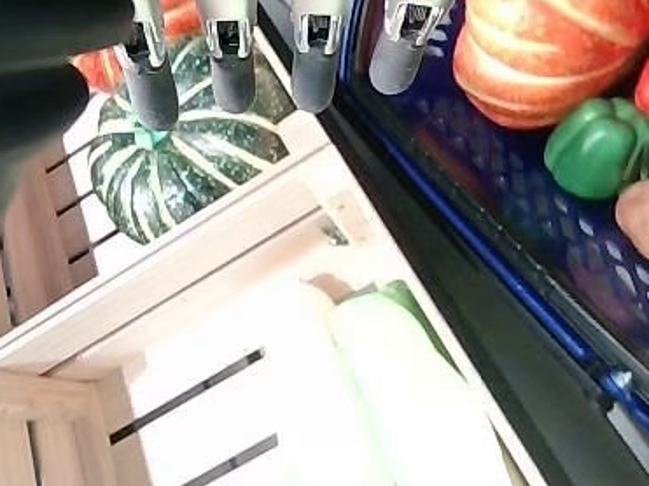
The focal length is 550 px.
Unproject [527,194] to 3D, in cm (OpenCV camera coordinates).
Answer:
(17.7, -4.3, 50.6)

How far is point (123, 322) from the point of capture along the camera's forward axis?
502 millimetres

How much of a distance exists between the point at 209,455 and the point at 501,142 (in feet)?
1.327

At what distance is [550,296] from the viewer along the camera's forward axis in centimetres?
43.7

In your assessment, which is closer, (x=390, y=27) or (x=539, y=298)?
(x=390, y=27)

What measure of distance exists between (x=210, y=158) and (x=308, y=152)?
10.5 centimetres

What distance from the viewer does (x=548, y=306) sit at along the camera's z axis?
435 mm

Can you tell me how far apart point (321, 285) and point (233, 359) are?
120 mm

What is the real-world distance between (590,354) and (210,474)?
1.132 feet

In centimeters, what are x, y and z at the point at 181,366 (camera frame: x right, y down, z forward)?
(-14.7, 12.6, 55.6)

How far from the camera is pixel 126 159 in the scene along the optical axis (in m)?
0.519

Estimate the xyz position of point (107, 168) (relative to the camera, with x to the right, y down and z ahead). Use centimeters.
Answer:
(-21.5, -7.4, 53.1)

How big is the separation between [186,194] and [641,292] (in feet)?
1.253

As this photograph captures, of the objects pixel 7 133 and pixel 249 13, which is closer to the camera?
pixel 7 133

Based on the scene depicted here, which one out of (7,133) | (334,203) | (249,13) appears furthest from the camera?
(334,203)

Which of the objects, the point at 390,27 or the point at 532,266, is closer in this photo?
the point at 390,27

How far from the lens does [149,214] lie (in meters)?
0.501

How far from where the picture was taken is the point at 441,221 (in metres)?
0.470

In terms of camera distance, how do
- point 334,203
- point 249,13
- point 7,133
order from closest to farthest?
point 7,133, point 249,13, point 334,203

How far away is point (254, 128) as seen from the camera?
0.479 meters

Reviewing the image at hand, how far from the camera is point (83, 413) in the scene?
540mm

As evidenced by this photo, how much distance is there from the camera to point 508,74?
0.466 metres

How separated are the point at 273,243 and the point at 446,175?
0.160 meters
